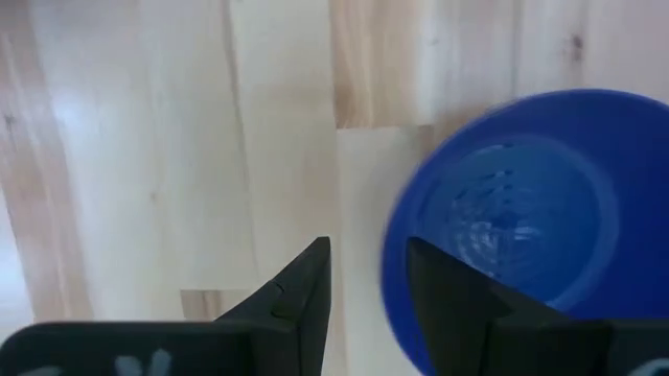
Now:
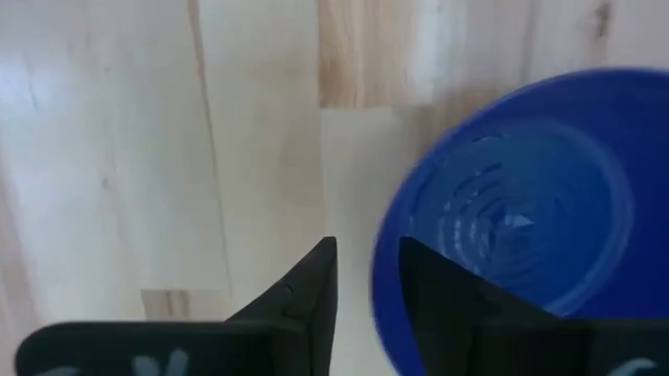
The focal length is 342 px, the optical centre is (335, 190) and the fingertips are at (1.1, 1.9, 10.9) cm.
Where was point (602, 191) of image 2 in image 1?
[589, 196]
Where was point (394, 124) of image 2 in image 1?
[401, 142]
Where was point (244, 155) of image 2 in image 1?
[271, 170]
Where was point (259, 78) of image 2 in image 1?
[285, 103]
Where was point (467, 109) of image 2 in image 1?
[463, 126]
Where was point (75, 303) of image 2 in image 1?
[125, 303]
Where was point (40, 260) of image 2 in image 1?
[97, 266]
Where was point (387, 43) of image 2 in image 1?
[392, 71]
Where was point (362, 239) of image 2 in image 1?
[372, 241]
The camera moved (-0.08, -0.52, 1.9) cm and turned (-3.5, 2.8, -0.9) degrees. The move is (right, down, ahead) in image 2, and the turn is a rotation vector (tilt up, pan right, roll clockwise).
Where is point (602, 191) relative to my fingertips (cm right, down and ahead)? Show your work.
Same point in image 1: (589, 196)
Lens distortion: small
With the camera's turn undone = (589, 196) rotated by (3.5, -2.8, 0.9) degrees = (564, 179)
Disparity in x = 564 - 602 = -38 px
Pixels from centre = 564 - 335 = 229 px
Depth = (focal length · move right - pixels from centre · move ahead) / disparity = (342 · (-0.08) - 229 · 1.9) / (-38) = (-27.36 - 435.1) / (-38) = -462.46 / (-38) = 12.2 cm
Right of the camera ≈ 9.7 cm
Down from the camera ≈ 0.1 cm
From the fingertips = (right, down, depth) - fingertips = (9.7, 0.1, 12.2) - (1.1, 1.9, 10.9) = (8.6, -1.8, 1.3) cm
Between the fingers? no
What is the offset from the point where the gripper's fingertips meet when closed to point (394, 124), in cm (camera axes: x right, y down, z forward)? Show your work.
Same point in image 1: (401, 142)
Lens distortion: small
With the camera's turn undone = (401, 142) rotated by (3.5, -2.8, 0.9) degrees = (385, 122)
Disparity in x = 385 - 394 = -9 px, too small to triangulate
Estimated depth ≈ 12.4 cm
Right of the camera = (x - centre x) · depth / focal length = (394 - 335) · 12.4 / 342 = 2.1 cm
Down from the camera = (y - centre y) · depth / focal length = (124 - 190) · 12.4 / 342 = -2.4 cm
From the fingertips = (right, down, depth) - fingertips = (2.1, -2.4, 12.4) - (1.1, 1.9, 10.9) = (1.0, -4.3, 1.5) cm
Between the fingers? no
